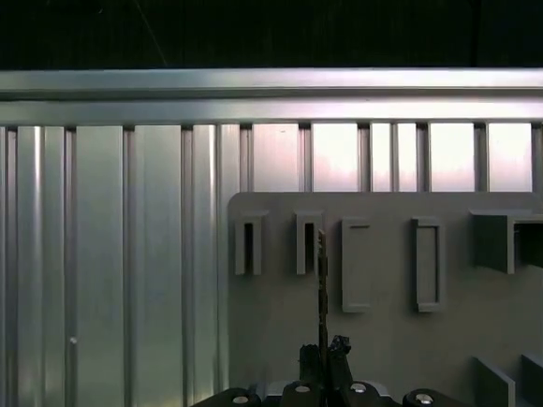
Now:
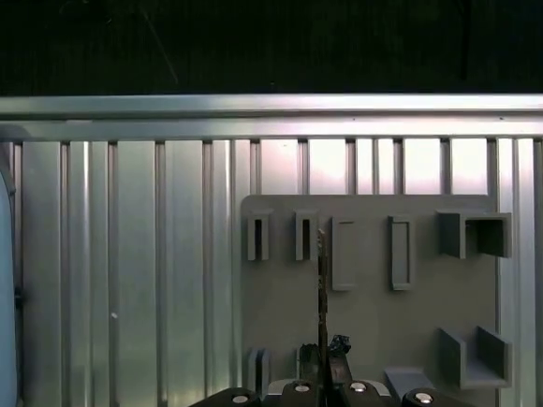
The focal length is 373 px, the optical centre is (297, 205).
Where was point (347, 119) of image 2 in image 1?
[360, 99]
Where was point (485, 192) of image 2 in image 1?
[530, 189]
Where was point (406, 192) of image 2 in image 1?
[433, 189]
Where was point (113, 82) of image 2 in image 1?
hidden
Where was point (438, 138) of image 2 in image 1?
[471, 122]
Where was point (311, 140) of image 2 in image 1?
[315, 125]
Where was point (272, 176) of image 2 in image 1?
[267, 169]
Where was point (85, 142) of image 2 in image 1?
[36, 127]
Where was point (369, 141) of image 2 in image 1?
[386, 126]
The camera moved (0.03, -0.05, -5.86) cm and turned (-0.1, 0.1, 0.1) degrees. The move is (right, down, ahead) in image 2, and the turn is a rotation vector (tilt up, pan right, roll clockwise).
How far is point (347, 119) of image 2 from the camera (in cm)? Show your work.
In image 1: (360, 99)
Lens distortion: small
Corrected for the turn = (360, 99) rotated by (0.1, -0.1, -0.1) degrees = (359, 98)
Shift in y = 98 - 119 = -21 px
Pixels from centre = 98 - 205 = -107 px
Depth = (focal length * move down - pixels from centre * move ahead) / shift = (373 * (-0.05) - (-107) * (-5.86)) / (-21) = (-18.65 - 627.02) / (-21) = -645.67 / (-21) = 30.7 cm
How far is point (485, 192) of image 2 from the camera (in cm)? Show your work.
In image 1: (530, 189)
Lens distortion: small
Corrected for the turn = (530, 189) rotated by (0.1, -0.1, -0.1) degrees = (529, 188)
Shift in x = 529 - 485 = 44 px
Pixels from centre = 529 - 297 = 232 px
Depth = (focal length * move right - pixels from centre * move ahead) / shift = (373 * 0.03 - 232 * (-5.86)) / 44 = (11.19 - (-1359.52)) / 44 = 1370.71 / 44 = 31.2 cm
